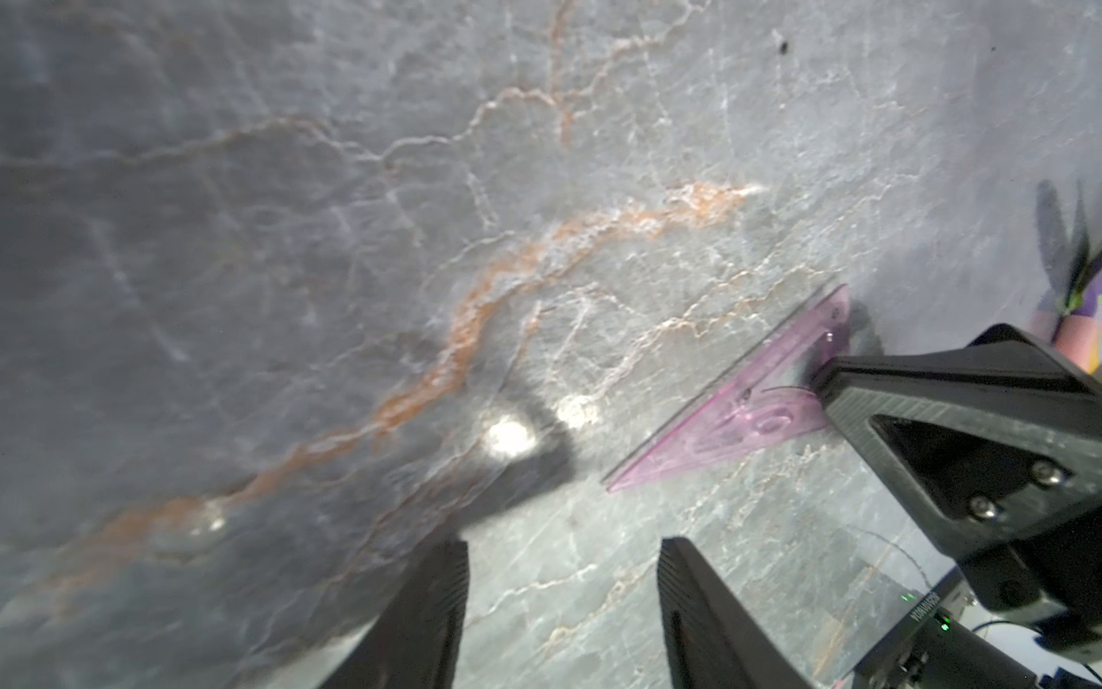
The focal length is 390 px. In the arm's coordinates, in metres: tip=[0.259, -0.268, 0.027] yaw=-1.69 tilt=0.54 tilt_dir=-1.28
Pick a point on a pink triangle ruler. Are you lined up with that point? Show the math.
Pink triangle ruler: pixel (759, 407)
Spot straight below the gripper: (531, 524)
Offset right in the image ≈ 0.093 m
Offset up in the image ≈ 0.012 m
Image right, in the arm's axes = (cos(yaw), sin(yaw)) = (cos(-1.69), sin(-1.69)) = (-0.119, -0.993)
Image up, in the arm's axes = (-sin(yaw), cos(yaw)) = (0.993, -0.119)
Move = offset right * image right + offset up * image up = 0.093 * (-0.119, -0.993) + 0.012 * (0.993, -0.119) = (0.001, -0.094) m
New position = tip + move = (0.259, -0.268) + (0.001, -0.094) = (0.260, -0.362) m
Distance to move = sqrt(0.001^2 + (-0.094)^2) = 0.094 m
Lined up (within 0.02 m)? 0.094 >= 0.02, so no
